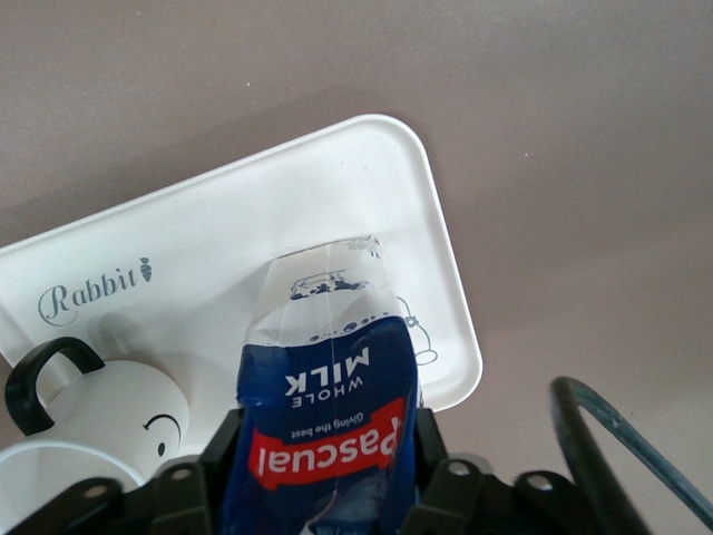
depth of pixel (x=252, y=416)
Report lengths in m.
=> 0.132
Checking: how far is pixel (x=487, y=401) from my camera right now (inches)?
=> 13.2
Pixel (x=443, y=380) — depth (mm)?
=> 321
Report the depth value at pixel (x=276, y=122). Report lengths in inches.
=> 9.9
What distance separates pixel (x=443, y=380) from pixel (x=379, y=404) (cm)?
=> 20.4
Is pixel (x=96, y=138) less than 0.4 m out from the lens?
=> yes
